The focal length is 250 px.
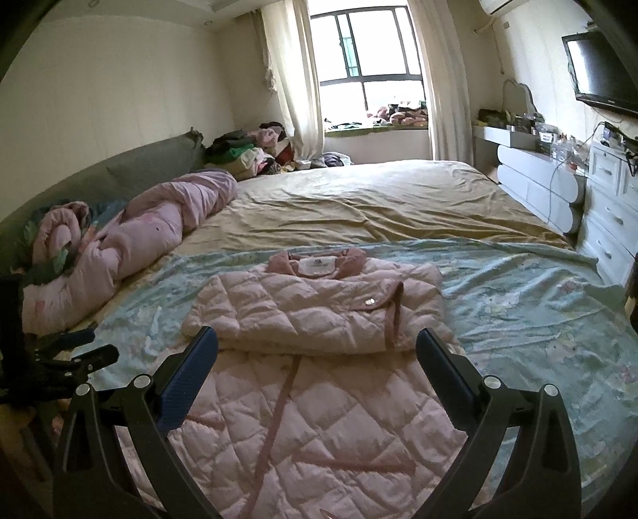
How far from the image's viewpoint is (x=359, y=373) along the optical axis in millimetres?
321

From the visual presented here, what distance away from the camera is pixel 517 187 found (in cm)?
140.1

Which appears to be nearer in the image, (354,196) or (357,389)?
(357,389)

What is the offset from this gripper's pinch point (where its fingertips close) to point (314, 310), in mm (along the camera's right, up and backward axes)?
(-6, -41, -262)

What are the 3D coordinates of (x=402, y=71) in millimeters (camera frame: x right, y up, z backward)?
(1131, 2554, -2398)

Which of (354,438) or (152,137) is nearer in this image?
(354,438)

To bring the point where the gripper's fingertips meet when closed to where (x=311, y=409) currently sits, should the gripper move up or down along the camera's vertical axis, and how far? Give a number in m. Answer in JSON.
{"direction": "down", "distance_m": 0.157}

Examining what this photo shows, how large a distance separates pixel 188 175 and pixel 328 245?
38.40 inches

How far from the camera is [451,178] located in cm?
107.8

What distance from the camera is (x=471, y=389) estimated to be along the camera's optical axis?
63 mm

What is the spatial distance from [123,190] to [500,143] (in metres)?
3.01

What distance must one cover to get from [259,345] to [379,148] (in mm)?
2736

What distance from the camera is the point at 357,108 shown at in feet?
9.20

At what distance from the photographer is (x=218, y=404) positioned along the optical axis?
29.2 centimetres

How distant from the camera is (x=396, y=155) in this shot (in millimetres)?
2542

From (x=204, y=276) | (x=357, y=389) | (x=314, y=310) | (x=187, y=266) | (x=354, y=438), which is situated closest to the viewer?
(x=354, y=438)

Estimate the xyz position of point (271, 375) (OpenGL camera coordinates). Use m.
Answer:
(-0.072, -0.176, -0.345)

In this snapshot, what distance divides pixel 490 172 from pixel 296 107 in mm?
2217

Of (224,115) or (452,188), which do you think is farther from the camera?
(224,115)

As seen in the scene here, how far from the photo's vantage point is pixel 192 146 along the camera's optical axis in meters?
1.85

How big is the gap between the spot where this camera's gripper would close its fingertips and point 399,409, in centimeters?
21.7

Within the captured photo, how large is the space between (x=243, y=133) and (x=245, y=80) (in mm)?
1080

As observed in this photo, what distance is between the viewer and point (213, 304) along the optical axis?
46.5 cm

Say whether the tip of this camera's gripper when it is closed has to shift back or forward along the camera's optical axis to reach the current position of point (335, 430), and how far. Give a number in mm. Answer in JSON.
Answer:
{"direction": "forward", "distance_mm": 116}

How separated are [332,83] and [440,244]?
316.4cm

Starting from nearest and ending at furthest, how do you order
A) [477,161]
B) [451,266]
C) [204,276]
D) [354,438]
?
[354,438]
[451,266]
[204,276]
[477,161]

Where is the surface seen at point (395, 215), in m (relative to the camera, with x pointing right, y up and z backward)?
(0.263, 0.155, -0.787)
